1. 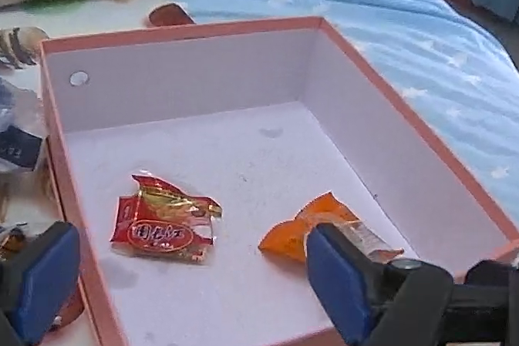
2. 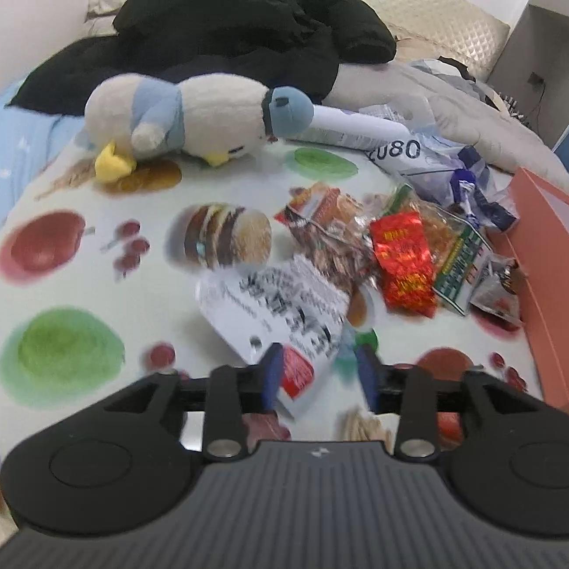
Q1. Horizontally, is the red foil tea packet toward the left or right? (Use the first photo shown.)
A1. left

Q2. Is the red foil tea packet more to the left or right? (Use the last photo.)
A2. right

